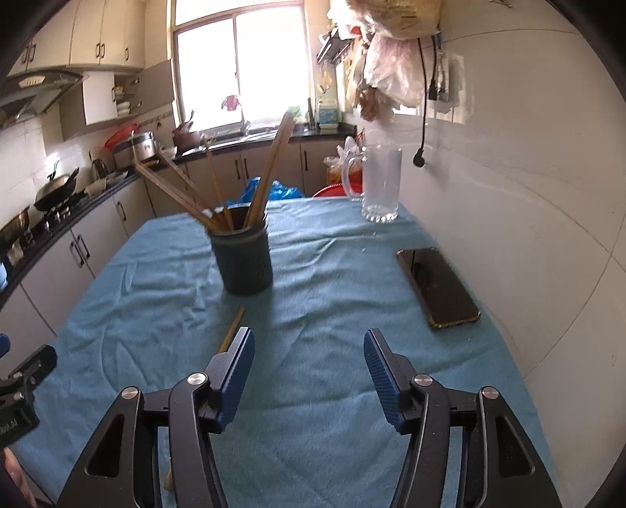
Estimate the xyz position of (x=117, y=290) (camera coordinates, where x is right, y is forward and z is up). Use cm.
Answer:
(-35.7, 34.2, -3.8)

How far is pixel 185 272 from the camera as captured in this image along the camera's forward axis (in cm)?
37.5

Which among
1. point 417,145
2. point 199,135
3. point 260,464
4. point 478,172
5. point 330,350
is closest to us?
point 260,464

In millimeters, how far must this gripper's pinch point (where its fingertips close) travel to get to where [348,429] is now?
120

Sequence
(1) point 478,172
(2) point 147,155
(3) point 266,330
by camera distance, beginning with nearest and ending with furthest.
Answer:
1. (3) point 266,330
2. (1) point 478,172
3. (2) point 147,155

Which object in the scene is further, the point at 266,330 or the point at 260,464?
the point at 266,330

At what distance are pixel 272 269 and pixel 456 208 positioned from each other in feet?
1.504

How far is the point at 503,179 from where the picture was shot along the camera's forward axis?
0.315 metres

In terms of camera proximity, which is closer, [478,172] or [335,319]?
[335,319]

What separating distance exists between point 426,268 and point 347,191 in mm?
252

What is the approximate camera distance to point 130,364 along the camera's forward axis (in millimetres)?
227

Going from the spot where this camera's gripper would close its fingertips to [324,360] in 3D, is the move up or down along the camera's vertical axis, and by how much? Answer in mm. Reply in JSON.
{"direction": "down", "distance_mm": 58}

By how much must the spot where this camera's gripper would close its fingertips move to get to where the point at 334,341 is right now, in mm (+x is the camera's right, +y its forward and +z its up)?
(27, 130, -43)

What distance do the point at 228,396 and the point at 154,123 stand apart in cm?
231.6

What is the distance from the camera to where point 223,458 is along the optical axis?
0.154 m

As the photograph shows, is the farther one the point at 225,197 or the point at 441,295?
the point at 225,197

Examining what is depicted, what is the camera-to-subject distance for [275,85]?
1.513m

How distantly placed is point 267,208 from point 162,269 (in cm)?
28.7

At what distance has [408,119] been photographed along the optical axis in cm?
62.5

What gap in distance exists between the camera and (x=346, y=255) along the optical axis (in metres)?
0.388

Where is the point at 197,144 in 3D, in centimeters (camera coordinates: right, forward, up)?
(-87.7, 156.5, 99.2)

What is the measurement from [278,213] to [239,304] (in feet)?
0.930

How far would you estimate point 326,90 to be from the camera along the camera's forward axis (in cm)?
139.8

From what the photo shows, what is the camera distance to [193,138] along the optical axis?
59.27 inches

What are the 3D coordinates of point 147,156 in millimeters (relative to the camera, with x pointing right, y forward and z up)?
(-1116, 1251, 789)

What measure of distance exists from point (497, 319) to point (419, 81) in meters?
0.624

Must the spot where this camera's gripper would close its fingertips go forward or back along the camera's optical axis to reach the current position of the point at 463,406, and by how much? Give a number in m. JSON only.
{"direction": "back", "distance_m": 0.068}
